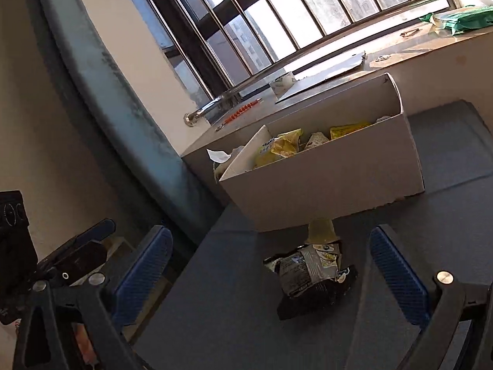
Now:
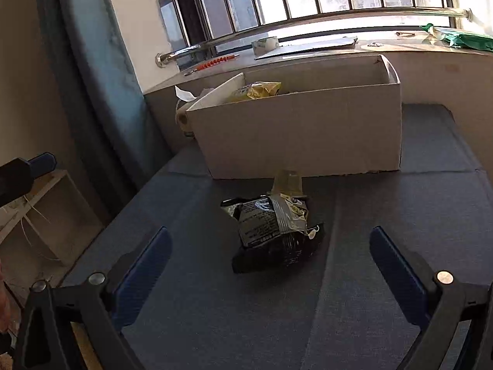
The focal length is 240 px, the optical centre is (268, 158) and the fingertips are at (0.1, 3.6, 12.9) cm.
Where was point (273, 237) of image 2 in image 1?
[308, 286]
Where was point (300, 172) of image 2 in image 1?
[330, 217]
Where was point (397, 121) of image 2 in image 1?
[411, 147]
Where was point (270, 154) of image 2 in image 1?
[303, 205]
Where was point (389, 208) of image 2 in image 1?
[417, 235]
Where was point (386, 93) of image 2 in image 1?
[395, 125]
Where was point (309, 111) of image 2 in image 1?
[327, 161]
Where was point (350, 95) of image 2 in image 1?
[363, 136]
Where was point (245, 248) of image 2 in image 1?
[287, 297]
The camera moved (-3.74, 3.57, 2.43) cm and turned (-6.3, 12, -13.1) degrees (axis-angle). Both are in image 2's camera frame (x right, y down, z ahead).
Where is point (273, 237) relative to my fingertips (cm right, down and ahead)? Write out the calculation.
Match in image 1: (308, 286)
Lens distortion: noticeable, but triangulation still works here
Corrected for the turn = (308, 286) rotated by (6.3, -12, 13.1) degrees = (231, 254)
Disparity in x = 231 - 273 = -42 px
Pixels from centre = 231 - 268 = -37 px
Depth = (focal length * move right - pixels from centre * move ahead) / disparity = (240 * (-3.74) - (-37) * 2.43) / (-42) = (-897.6 - (-89.91)) / (-42) = -807.69 / (-42) = 19.2 cm
Right of the camera: about 0.4 cm
Down from the camera: about 6.5 cm
From the fingertips = (right, down, depth) - fingertips = (0.4, 6.5, 19.2) - (0.1, 3.6, 12.9) = (0.3, 2.9, 6.3) cm
Between the fingers? no
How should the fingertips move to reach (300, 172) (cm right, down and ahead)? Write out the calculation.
Match in image 1: (330, 217)
Lens distortion: too large to triangulate
Depth by eye: about 32.6 cm
Right of the camera = (x - centre x) * depth / focal length = (300 - 268) * 32.6 / 240 = 4.3 cm
Down from the camera = (y - centre y) * depth / focal length = (172 - 158) * 32.6 / 240 = 1.9 cm
From the fingertips = (right, down, depth) - fingertips = (4.3, 1.9, 32.6) - (0.1, 3.6, 12.9) = (4.2, -1.7, 19.7) cm
Between the fingers? no
